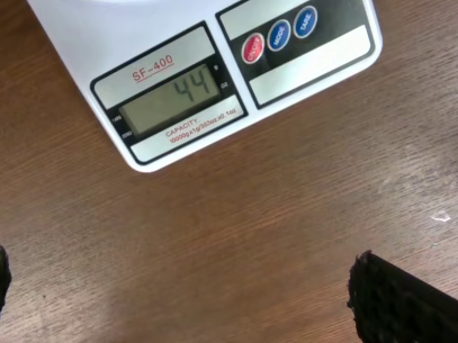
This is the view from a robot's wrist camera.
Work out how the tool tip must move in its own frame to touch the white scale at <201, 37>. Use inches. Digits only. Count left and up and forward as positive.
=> (-0.3, 1.5, 4.7)
